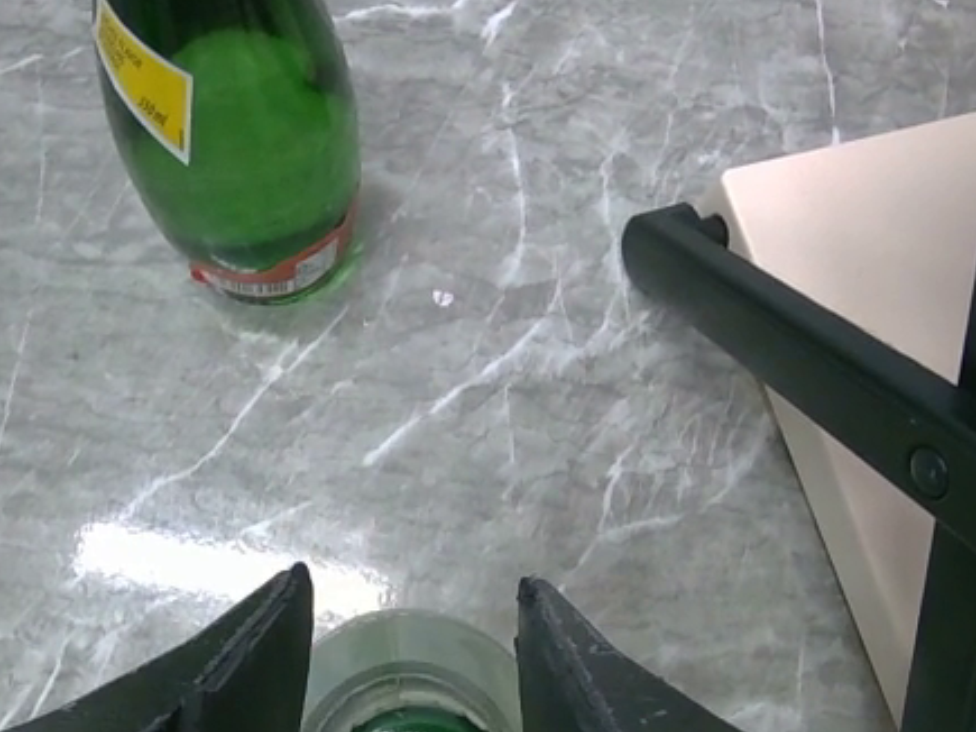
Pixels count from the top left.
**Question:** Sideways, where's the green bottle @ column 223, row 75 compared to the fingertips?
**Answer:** left by 4.8 cm

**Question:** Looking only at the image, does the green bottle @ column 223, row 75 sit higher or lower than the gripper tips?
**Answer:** higher

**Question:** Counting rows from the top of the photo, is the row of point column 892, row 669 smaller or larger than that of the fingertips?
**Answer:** larger

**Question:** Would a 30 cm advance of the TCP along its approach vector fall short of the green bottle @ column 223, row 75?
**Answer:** no

